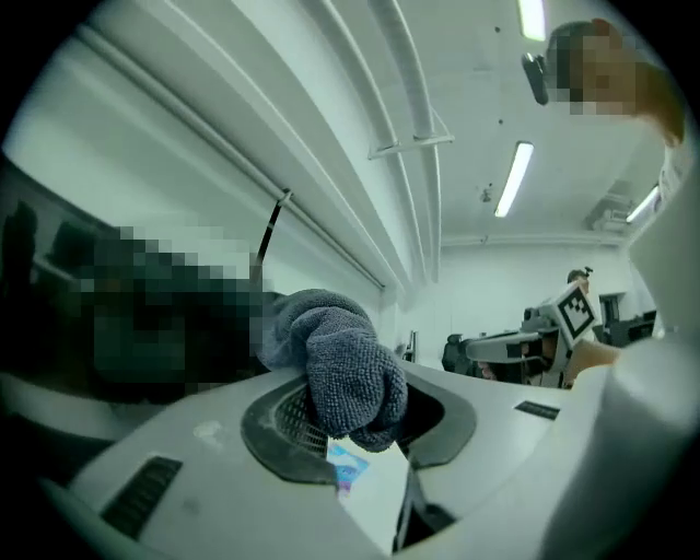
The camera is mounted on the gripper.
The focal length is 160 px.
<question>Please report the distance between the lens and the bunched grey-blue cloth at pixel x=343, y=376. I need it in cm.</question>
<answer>7.3 cm.</answer>
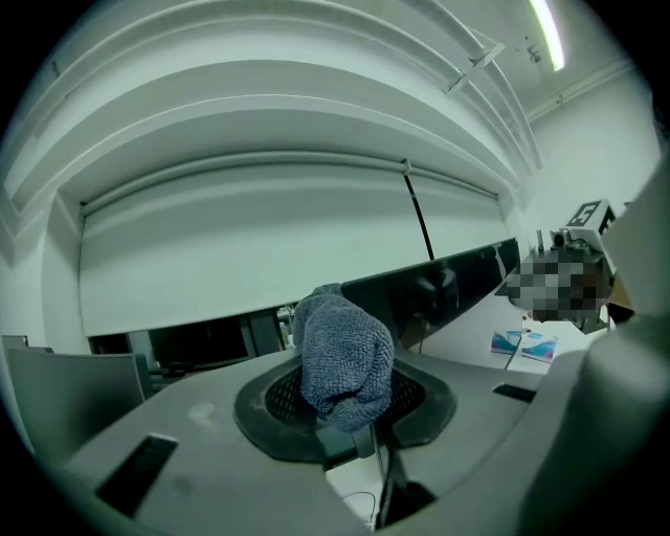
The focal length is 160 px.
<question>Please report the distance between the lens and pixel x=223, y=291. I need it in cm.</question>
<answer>44.1 cm.</answer>
